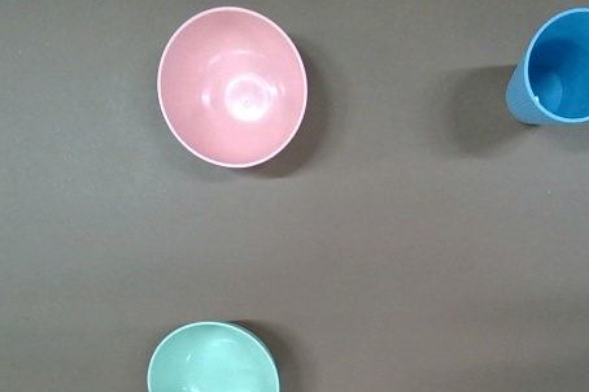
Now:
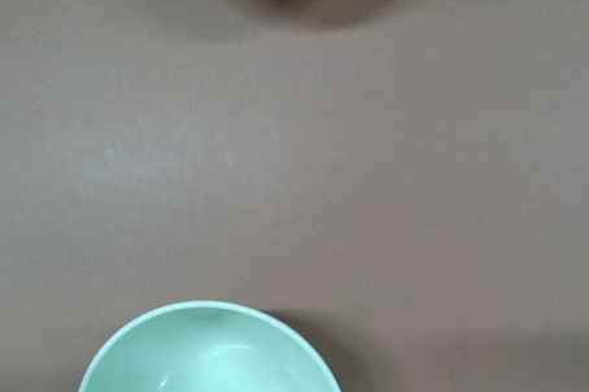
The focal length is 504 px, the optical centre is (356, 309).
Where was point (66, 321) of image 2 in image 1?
[135, 324]
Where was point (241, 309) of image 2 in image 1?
[226, 325]
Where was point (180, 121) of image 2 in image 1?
[194, 223]
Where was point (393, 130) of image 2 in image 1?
[304, 230]
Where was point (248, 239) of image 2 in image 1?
[230, 284]
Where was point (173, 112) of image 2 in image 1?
[190, 218]
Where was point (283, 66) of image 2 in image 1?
[247, 196]
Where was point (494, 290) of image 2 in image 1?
[357, 312]
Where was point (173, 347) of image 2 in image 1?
[193, 340]
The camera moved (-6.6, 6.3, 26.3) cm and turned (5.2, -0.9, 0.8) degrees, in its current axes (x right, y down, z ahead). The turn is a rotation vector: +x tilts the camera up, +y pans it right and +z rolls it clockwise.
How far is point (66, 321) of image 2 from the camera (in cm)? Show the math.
In image 1: (135, 324)
Lens distortion: small
Corrected for the turn = (135, 324) rotated by (-5.2, 0.9, -0.8) degrees = (143, 373)
Shift in x = 143 - 66 = 77 px
Pixels from centre = 143 - 356 = -213 px
Depth = (focal length * move right - pixels from centre * move ahead) / shift = (504 * (-6.6) - (-213) * 26.3) / 77 = (-3326.4 - (-5601.9)) / 77 = 2275.5 / 77 = 29.6 cm
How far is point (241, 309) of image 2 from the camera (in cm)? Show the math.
In image 1: (226, 325)
Lens distortion: small
Corrected for the turn = (226, 325) rotated by (-5.2, 0.9, -0.8) degrees = (234, 373)
Shift in y = 373 - 309 = 64 px
Pixels from centre = 373 - 309 = 64 px
Depth = (focal length * move down - pixels from centre * move ahead) / shift = (504 * 6.3 - 64 * 26.3) / 64 = (3175.2 - 1683.2) / 64 = 1492 / 64 = 23.3 cm
